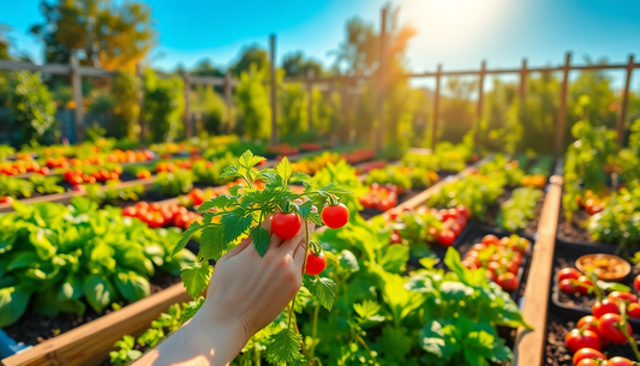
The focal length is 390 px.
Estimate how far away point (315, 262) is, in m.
1.008
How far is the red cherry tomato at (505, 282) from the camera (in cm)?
251.8
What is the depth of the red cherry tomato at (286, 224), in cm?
85.6
